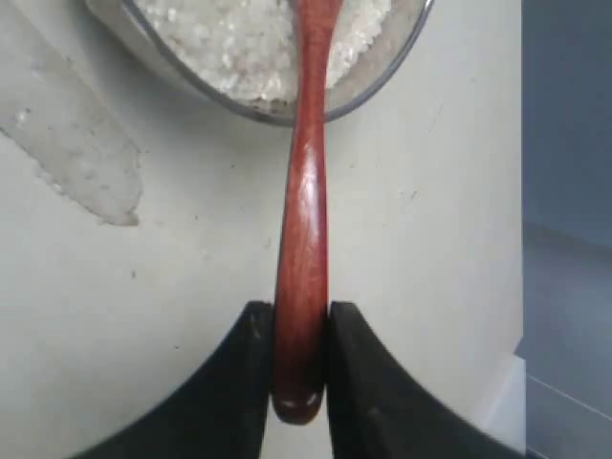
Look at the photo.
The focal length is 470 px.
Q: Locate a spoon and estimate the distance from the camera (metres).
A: (303, 191), 0.114 metres
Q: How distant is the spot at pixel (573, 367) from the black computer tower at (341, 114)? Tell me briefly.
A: I can't see the black computer tower here.
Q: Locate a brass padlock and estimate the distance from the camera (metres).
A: No brass padlock in view, so I can't say.
